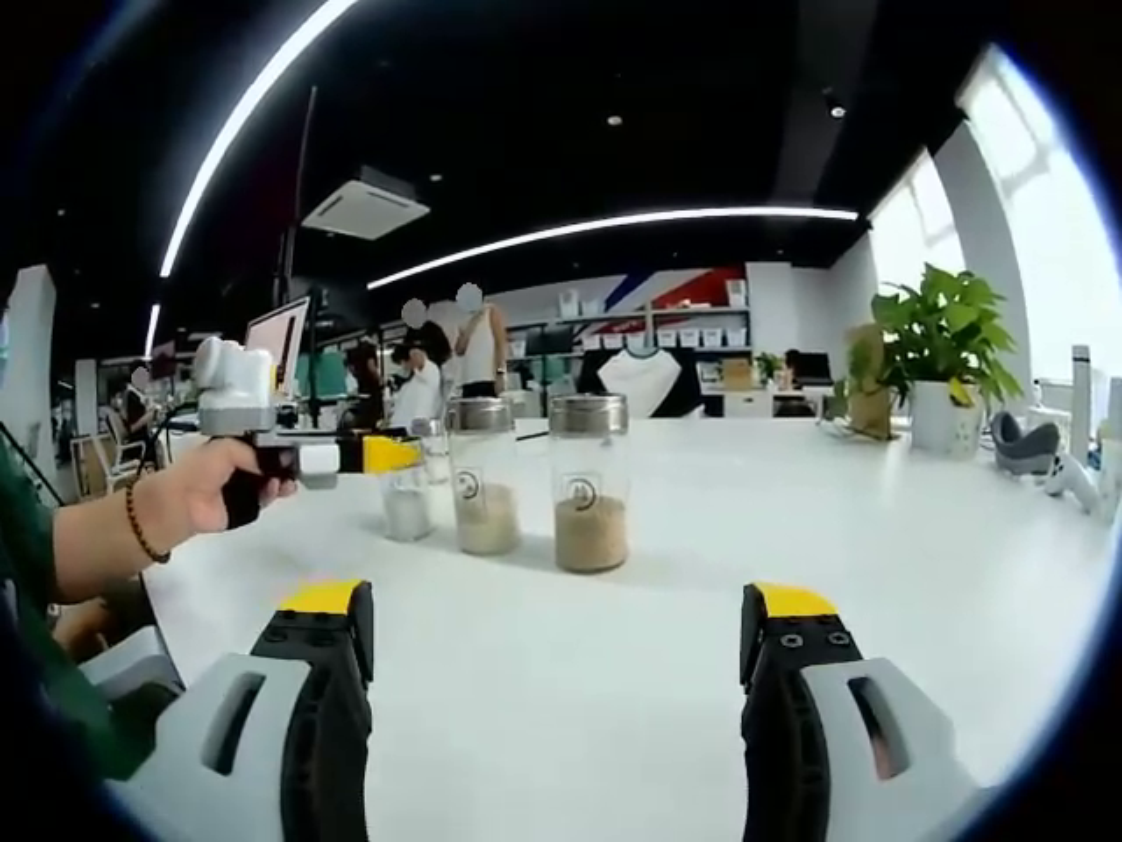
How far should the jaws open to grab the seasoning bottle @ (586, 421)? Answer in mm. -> Measured across, the seasoning bottle @ (586, 421) comes to 50 mm.
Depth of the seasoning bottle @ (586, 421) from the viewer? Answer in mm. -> In this image, the depth of the seasoning bottle @ (586, 421) is roughly 231 mm.
